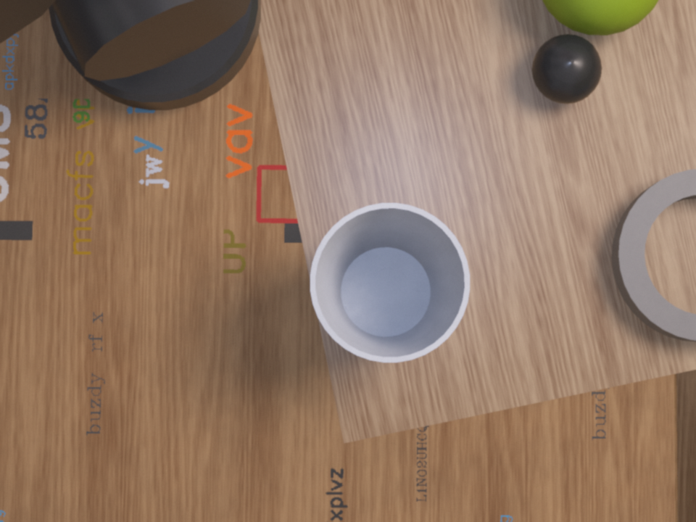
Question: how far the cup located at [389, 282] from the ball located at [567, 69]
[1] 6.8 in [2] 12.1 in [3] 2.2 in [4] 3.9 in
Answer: [1]

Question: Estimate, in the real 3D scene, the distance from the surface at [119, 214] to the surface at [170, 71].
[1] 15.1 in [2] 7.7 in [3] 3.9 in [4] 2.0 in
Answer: [3]

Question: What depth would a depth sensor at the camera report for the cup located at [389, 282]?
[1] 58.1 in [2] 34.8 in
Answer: [2]

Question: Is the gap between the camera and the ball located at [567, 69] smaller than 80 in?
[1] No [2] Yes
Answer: [2]

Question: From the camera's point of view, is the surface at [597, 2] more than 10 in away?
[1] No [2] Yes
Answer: [2]

